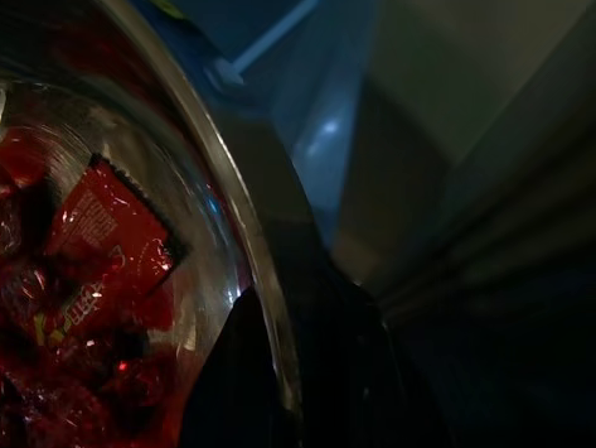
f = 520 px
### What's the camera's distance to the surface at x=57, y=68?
132 mm

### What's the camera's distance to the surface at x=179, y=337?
140 mm

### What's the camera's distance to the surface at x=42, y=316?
147 mm

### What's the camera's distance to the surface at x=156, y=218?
135 mm

